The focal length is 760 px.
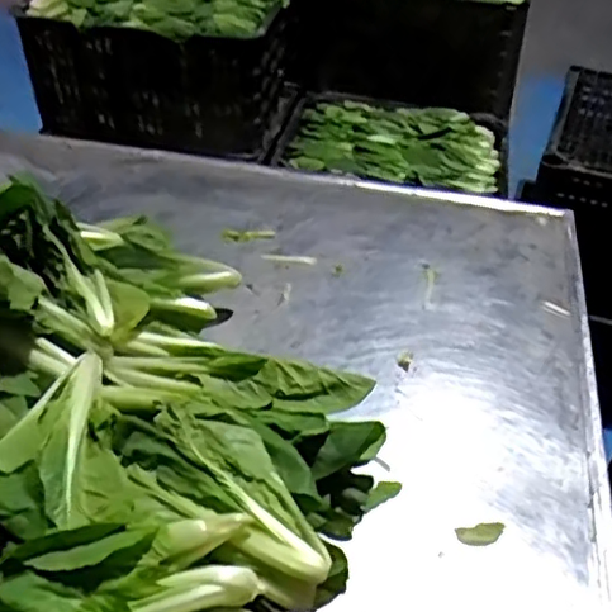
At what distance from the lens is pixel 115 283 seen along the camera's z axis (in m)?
0.571

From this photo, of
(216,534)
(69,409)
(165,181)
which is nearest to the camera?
(216,534)

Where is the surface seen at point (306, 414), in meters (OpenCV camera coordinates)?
(0.000, 0.073, 0.511)

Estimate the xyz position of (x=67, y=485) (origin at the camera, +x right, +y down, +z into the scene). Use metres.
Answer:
(-0.135, 0.102, 0.441)

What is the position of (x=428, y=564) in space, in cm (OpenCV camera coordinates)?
(7.7, 16.2, 47.8)

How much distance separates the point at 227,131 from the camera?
1.443 meters

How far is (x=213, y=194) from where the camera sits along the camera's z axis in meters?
0.764

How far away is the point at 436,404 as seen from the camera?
1.859ft

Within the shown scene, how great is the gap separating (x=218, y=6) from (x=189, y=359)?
1.028 meters

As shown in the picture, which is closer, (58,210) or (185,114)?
(58,210)

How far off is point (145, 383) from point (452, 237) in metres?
0.331

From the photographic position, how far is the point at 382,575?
0.468 metres

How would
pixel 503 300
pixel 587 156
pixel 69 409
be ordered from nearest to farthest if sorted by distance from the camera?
1. pixel 69 409
2. pixel 503 300
3. pixel 587 156

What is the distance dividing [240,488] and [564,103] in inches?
47.28

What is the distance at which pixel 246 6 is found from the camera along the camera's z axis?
139.8 cm

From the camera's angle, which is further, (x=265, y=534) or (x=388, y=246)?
(x=388, y=246)

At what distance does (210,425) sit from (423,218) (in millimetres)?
360

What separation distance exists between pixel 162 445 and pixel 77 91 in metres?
1.147

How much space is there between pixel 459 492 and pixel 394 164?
975 mm

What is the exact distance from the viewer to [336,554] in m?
0.473

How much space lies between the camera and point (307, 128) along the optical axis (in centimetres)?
153.3

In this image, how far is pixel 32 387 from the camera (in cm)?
51.8

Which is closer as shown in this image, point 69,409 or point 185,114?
point 69,409
